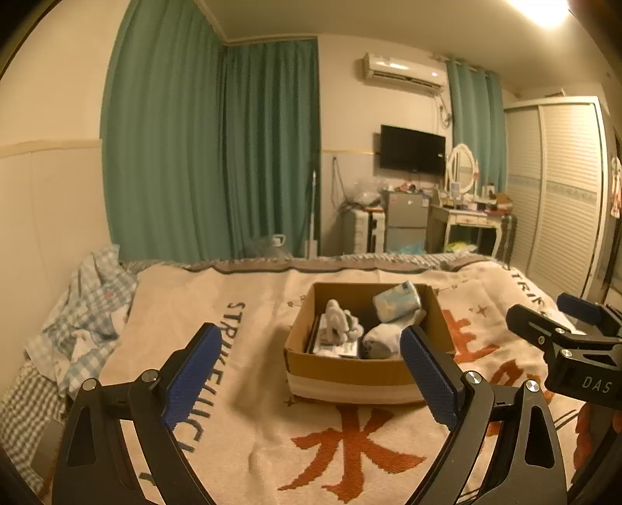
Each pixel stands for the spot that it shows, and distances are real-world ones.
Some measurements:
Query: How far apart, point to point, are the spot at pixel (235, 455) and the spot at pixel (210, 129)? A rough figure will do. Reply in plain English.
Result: The vector from the spot at pixel (235, 455) to the spot at pixel (210, 129) has a length of 2.1m.
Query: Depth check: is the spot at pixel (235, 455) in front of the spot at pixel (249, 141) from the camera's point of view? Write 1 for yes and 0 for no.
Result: 1
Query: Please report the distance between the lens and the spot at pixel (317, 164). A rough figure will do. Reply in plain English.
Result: Along the camera's viewing axis, the spot at pixel (317, 164) is 2.1m out.
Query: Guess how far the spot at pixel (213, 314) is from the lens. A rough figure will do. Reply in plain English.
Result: The distance between the lens and the spot at pixel (213, 314) is 0.5m.
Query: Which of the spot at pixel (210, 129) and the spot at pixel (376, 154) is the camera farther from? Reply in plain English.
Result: Checking the spot at pixel (210, 129) against the spot at pixel (376, 154), the farther from the camera turns out to be the spot at pixel (376, 154).
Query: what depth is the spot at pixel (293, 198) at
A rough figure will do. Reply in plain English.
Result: The image puts the spot at pixel (293, 198) at a depth of 2.2m.
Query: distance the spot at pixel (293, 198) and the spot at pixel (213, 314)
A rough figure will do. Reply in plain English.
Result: Going straight from the spot at pixel (293, 198) to the spot at pixel (213, 314) covers 1.9m.
